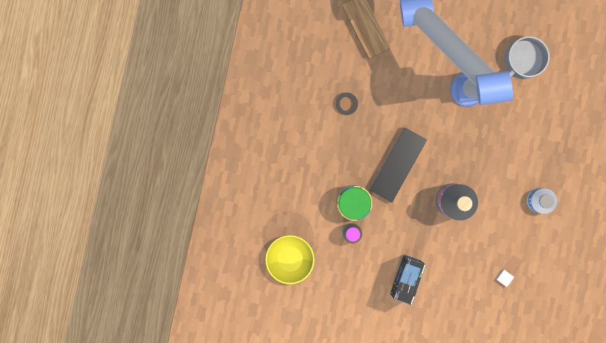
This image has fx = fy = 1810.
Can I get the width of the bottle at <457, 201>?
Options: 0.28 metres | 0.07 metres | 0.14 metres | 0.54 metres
0.07 metres

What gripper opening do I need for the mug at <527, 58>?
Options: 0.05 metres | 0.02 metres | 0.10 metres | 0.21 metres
0.10 metres

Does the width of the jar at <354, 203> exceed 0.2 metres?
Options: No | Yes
No

